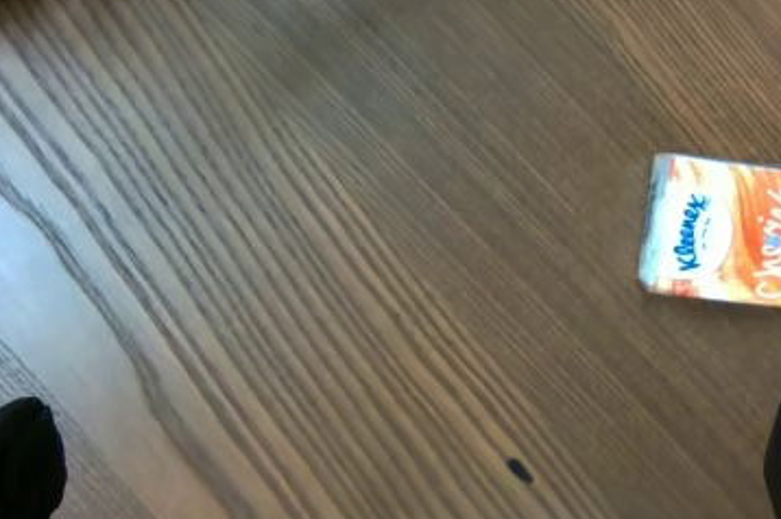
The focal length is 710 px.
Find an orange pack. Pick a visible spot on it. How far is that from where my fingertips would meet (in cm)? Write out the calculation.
Where the fingertips would meet: pixel (408, 437), depth: about 9.5 cm
Orange pack: pixel (751, 225), depth: about 25.6 cm
Ahead = object depth - fingertip depth = 25.6 - 9.5 = 16.1 cm
Right of the fingertips: about 12.3 cm
Down from the fingertips: about -2.0 cm
Distance = sqrt(ahead^2 + right^2 + down^2) = sqrt(16.1^2 + 12.3^2 + (-2.0)^2) = 20.4 cm
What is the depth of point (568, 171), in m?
0.288
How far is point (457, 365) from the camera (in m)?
0.289
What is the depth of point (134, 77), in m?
0.293
